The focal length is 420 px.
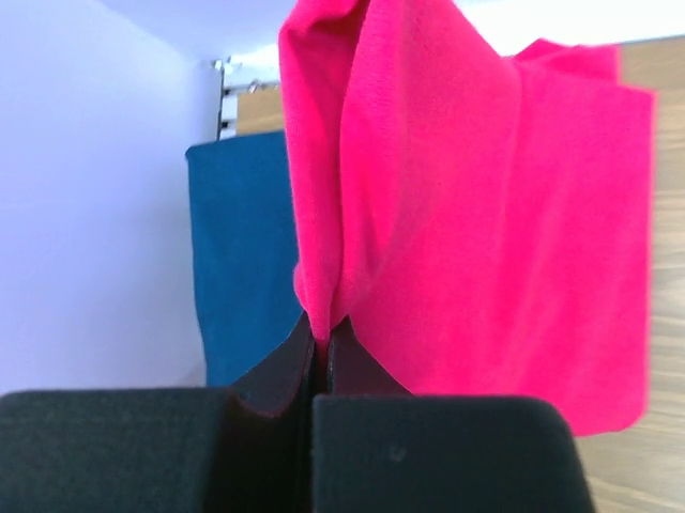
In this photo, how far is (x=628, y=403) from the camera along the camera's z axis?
0.232 metres

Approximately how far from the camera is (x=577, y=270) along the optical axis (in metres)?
0.231

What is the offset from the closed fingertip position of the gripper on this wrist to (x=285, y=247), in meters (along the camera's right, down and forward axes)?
(-0.037, -0.029, 0.157)

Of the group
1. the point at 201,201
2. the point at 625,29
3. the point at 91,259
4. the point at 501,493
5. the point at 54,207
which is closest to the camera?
the point at 501,493

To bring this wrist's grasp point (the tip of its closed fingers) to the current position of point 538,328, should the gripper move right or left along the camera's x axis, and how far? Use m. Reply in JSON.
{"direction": "right", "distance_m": 0.112}

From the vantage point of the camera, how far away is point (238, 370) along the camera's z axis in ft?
1.065

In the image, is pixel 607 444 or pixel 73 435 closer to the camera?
pixel 73 435

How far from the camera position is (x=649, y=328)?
0.236 metres

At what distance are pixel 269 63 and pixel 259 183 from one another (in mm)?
119

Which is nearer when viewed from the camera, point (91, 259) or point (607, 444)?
point (607, 444)

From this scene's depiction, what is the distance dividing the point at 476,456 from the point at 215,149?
337mm

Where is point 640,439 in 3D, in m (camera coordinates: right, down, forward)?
(0.171, 0.103, 0.239)

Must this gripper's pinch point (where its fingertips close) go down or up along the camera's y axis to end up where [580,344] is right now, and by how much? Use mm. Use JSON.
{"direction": "down", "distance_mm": 27}

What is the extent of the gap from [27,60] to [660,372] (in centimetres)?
42.0

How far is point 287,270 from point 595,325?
19.8 centimetres

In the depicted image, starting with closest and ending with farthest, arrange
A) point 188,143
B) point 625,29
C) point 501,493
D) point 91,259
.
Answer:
point 501,493 → point 625,29 → point 91,259 → point 188,143

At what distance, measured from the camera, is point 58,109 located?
27.4 centimetres

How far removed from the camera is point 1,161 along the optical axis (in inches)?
9.72

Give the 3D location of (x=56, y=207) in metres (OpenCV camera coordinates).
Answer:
(-0.193, -0.036, 0.277)

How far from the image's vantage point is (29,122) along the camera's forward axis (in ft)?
0.850

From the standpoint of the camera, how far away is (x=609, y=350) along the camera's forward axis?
23.0 cm

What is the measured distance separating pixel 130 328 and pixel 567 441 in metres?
0.361

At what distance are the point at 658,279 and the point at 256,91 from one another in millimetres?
317

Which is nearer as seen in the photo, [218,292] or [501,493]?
[501,493]

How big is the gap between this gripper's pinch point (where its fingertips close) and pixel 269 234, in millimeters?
173

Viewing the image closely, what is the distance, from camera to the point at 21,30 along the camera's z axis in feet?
0.829

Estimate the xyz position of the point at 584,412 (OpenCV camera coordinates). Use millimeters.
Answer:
(134, 84, 232)
